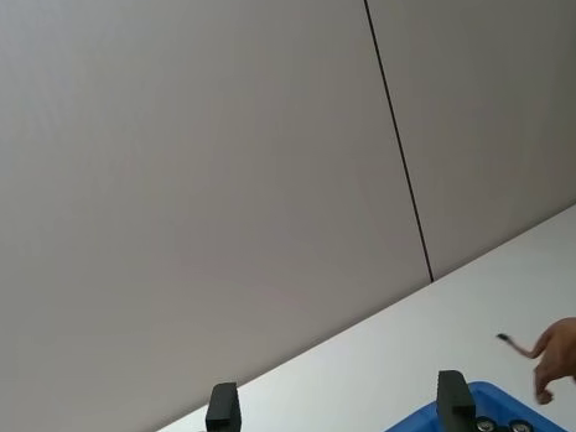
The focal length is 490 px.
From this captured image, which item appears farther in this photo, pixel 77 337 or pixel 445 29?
pixel 445 29

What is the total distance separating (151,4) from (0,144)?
18.5 cm

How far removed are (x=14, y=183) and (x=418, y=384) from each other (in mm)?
410

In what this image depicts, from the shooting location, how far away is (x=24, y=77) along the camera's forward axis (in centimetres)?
43.2

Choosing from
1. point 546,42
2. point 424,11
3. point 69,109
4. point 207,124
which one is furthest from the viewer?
point 546,42

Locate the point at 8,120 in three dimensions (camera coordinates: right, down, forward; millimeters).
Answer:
(-241, -82, 431)

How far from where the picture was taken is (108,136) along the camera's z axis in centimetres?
46.4

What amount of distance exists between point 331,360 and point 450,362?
0.130m

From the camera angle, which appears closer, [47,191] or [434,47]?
[47,191]

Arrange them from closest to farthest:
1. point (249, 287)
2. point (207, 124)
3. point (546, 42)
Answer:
point (207, 124)
point (249, 287)
point (546, 42)

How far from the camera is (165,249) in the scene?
19.45 inches

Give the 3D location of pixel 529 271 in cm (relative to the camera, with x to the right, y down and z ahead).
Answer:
(29.8, 6.9, 58.4)

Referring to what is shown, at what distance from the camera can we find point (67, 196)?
45.6 cm

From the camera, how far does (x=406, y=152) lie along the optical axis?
597 mm

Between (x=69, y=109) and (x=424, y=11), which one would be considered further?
(x=424, y=11)

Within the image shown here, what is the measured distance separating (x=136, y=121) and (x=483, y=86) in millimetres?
435

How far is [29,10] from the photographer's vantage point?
42.8cm

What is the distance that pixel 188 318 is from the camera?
51.0 centimetres

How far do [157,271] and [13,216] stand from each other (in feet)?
0.447

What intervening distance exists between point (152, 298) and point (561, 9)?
65.4 centimetres

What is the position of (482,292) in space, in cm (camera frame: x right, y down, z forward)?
(23.3, 9.2, 57.2)

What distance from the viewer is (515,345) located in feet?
1.519

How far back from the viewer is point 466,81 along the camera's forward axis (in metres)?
0.617
